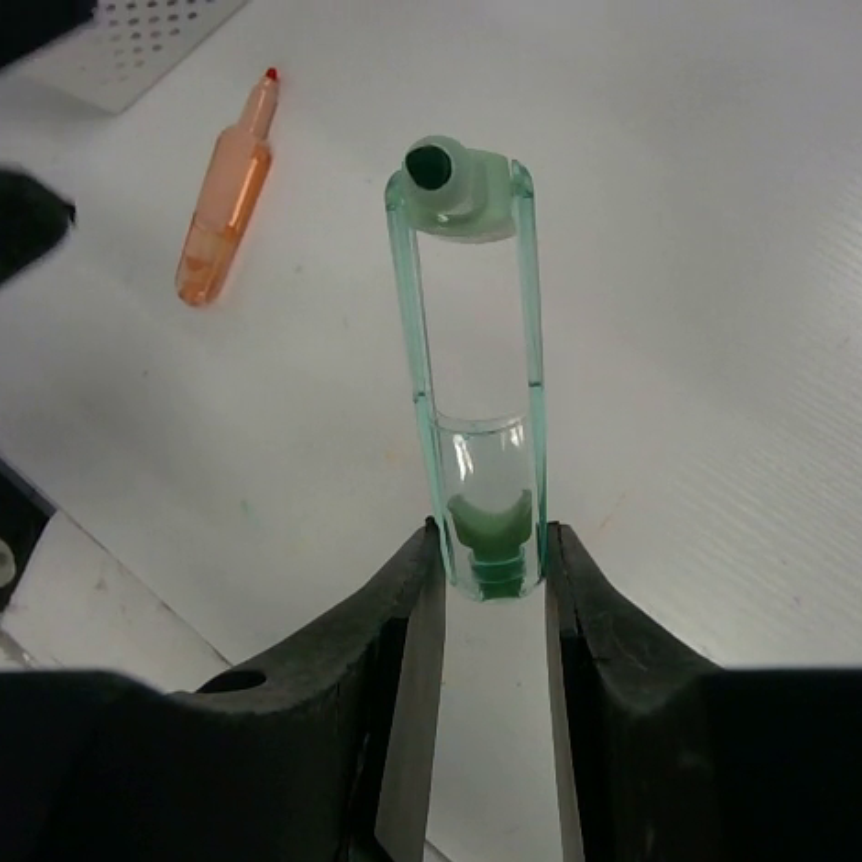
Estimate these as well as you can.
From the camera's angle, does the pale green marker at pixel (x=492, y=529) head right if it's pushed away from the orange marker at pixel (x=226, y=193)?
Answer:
Yes.
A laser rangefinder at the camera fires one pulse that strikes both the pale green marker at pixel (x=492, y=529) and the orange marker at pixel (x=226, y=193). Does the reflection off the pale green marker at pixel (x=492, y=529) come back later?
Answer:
No.
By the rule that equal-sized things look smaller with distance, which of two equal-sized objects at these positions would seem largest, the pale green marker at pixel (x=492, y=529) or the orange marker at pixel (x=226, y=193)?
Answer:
The pale green marker.
